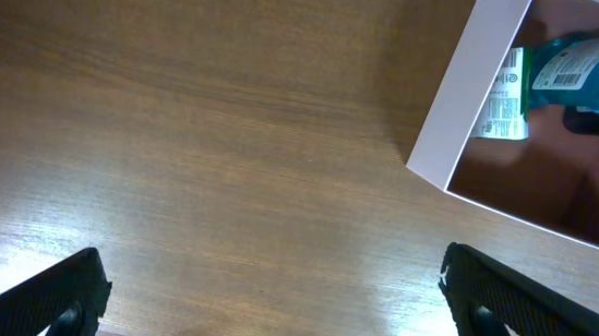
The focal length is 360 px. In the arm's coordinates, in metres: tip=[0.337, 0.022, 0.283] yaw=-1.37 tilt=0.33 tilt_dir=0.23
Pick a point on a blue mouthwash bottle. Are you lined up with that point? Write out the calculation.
Blue mouthwash bottle: pixel (579, 68)
Going straight down, the gripper lands at: (281, 137)
Gap right in the image ≈ 0.250 m
Gap up in the image ≈ 0.072 m
Image right, in the arm's axes = (cos(yaw), sin(yaw)) = (cos(-1.37), sin(-1.37)) = (0.199, -0.980)
Image up, in the arm's axes = (-sin(yaw), cos(yaw)) = (0.980, 0.199)
Move = gap right × image right + gap up × image up = 0.250 × (0.199, -0.980) + 0.072 × (0.980, 0.199) = (0.120, -0.231) m
Target = tip + move = (0.337, 0.022) + (0.120, -0.231) = (0.457, -0.209) m
Distance to move = √(0.120² + (-0.231)²) = 0.260 m
Lined up (within 0.02 m)? 0.260 ≥ 0.02, so no
